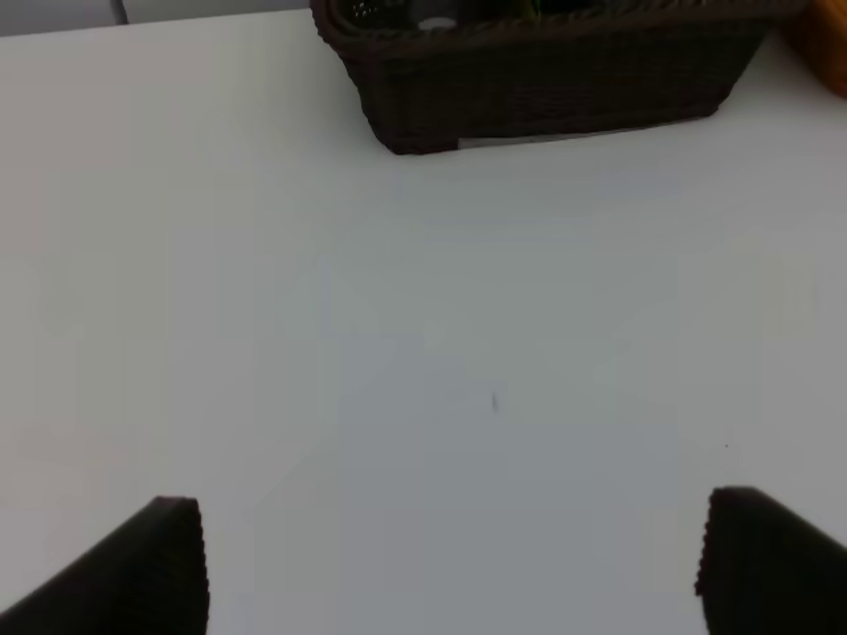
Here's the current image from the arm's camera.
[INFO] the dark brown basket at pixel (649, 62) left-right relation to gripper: Right.
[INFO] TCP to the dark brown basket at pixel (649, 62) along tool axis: 0.396m.
